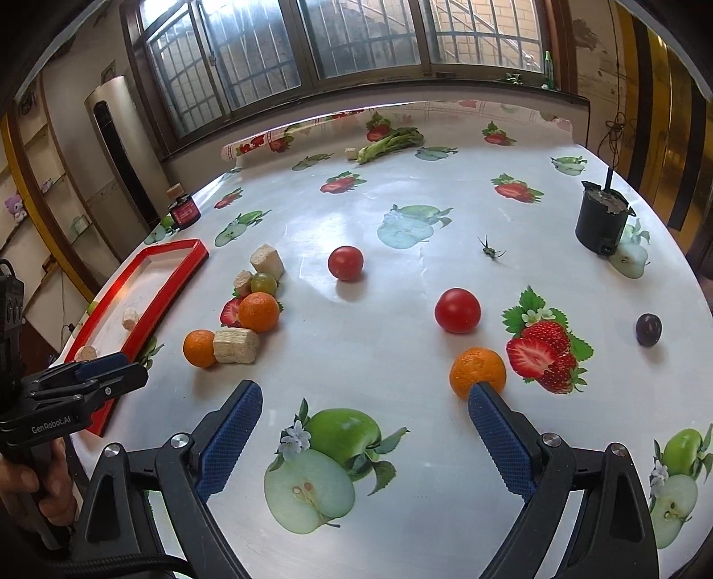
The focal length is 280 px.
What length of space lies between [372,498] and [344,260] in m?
0.18

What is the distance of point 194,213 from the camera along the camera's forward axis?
46.0 centimetres

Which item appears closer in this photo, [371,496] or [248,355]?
[371,496]

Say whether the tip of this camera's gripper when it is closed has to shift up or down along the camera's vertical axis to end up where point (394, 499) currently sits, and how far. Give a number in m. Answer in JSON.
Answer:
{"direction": "down", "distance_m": 0.072}

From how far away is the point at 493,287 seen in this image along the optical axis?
21.2cm

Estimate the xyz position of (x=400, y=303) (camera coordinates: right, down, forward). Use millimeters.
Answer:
(30, -2, 221)

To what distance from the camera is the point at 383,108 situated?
1.621 feet

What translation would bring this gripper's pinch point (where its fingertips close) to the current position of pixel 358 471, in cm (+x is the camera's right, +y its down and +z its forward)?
(-0.4, 6.1, 1.3)

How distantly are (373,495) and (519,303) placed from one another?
17.6cm

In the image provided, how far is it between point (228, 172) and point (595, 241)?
804mm

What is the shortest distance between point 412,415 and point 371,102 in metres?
1.38

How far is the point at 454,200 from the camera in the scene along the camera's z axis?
0.31m

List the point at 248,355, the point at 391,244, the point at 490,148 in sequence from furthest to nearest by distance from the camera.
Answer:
the point at 490,148
the point at 391,244
the point at 248,355

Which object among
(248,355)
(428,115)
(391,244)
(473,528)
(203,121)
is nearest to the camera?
(473,528)

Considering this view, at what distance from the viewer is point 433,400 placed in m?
0.16

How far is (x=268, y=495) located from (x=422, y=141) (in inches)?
24.06

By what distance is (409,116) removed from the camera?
50.3cm

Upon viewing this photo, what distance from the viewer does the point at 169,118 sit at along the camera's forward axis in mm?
1354

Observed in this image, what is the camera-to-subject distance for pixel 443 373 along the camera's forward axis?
174 mm

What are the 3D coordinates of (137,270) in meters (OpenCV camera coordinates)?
(-0.418, -0.067, 0.377)

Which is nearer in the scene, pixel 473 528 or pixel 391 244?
pixel 473 528

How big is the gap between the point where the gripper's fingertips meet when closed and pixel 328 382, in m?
0.07

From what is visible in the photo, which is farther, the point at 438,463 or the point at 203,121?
the point at 203,121

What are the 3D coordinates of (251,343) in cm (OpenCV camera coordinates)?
(-8.9, 2.9, 20.4)

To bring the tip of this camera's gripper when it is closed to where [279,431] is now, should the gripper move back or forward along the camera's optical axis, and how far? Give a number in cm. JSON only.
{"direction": "forward", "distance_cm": 3.7}

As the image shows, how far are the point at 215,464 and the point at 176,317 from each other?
0.28 metres

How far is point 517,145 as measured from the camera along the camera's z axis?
1.420 ft
